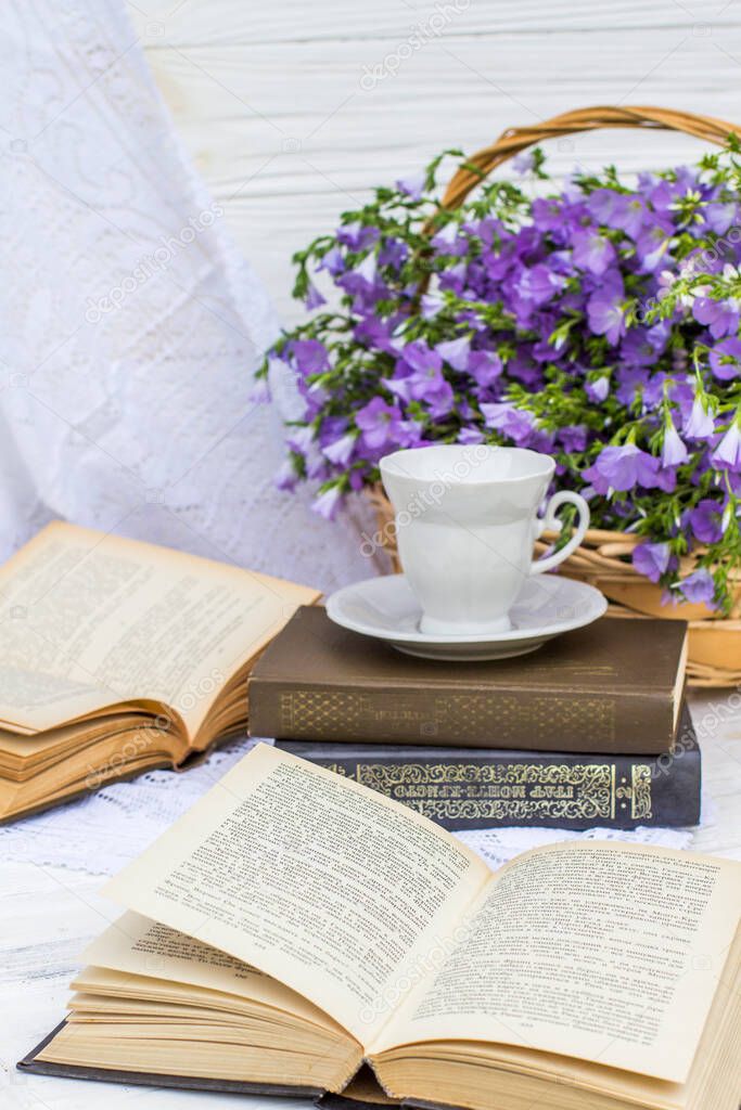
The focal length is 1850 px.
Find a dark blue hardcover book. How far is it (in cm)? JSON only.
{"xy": [525, 782], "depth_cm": 87.1}
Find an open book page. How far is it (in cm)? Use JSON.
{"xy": [310, 883], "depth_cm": 75.1}
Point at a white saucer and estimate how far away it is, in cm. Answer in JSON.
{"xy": [405, 616], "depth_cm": 93.1}
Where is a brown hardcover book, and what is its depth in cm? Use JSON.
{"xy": [475, 696], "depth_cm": 86.4}
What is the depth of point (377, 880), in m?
0.760
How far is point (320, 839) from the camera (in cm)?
77.8
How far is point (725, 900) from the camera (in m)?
0.729
